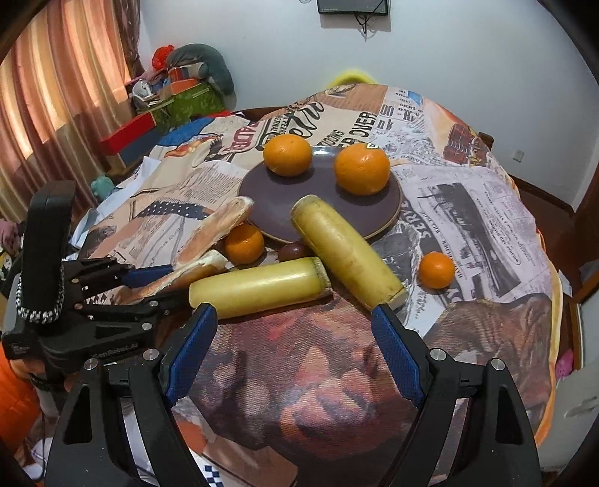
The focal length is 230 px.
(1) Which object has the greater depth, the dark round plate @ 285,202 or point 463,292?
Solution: The dark round plate @ 285,202.
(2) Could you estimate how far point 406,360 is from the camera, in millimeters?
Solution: Approx. 71 mm.
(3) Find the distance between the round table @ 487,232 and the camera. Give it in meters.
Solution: Approx. 0.220 m.
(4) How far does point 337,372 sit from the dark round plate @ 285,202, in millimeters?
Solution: Approx. 195 mm.
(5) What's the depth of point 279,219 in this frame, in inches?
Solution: Approx. 9.7 in.
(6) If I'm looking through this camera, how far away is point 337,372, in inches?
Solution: Approx. 5.4 in.
